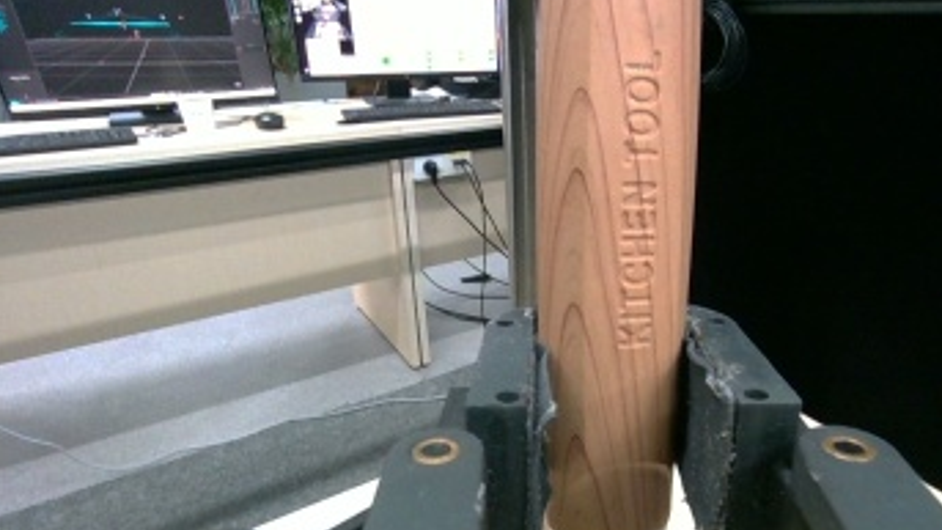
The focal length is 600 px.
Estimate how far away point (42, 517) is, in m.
1.304
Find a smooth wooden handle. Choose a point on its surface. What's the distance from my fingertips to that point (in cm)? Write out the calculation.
Where the fingertips would meet: at (608, 352), depth ≈ 11.4 cm
Smooth wooden handle: at (619, 28), depth ≈ 8.1 cm
Forward = object depth − fingertip depth = 8.1 − 11.4 = -3.3 cm
Right of the fingertips ≈ -0.1 cm
Down from the fingertips ≈ -4.6 cm
Straight-line distance = √(forward² + right² + down²) = √((-3.3)² + (-0.1)² + (-4.6)²) = 5.7 cm
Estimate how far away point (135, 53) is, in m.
1.522
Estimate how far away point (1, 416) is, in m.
1.607
